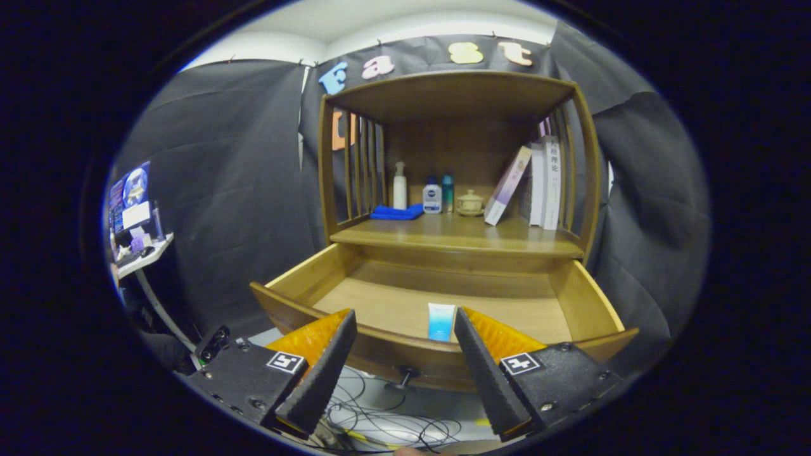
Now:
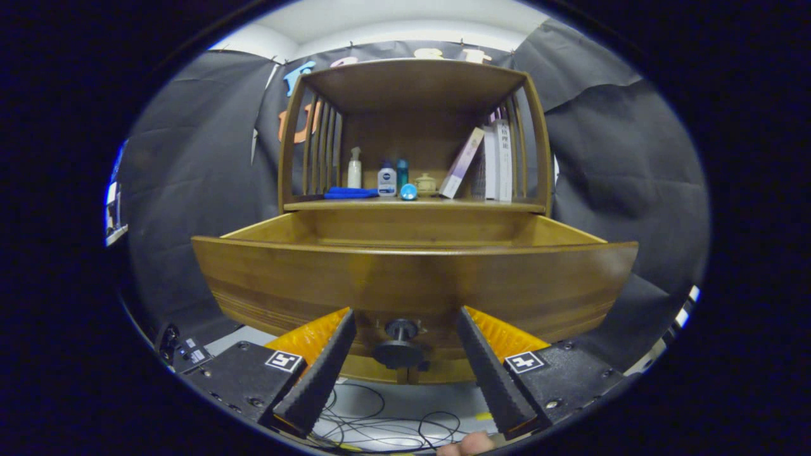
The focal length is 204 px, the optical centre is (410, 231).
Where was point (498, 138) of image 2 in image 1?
[547, 158]
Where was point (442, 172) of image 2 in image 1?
[488, 189]
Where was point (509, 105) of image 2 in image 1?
[558, 117]
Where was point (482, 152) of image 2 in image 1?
[529, 174]
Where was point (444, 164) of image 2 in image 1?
[491, 180]
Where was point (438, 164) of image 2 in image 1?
[485, 179]
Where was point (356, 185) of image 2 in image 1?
[402, 201]
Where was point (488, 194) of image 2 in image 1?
[533, 220]
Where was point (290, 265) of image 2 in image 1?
hidden
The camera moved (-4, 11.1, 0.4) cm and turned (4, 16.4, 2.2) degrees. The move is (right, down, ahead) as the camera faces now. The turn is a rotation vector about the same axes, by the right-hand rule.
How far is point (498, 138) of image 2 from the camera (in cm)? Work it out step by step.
Match in image 1: (547, 158)
Lens distortion: too large to triangulate
Estimated depth ≈ 46.5 cm
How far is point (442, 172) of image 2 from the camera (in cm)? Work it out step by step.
Match in image 1: (488, 189)
Lens distortion: too large to triangulate
Estimated depth ≈ 67.7 cm
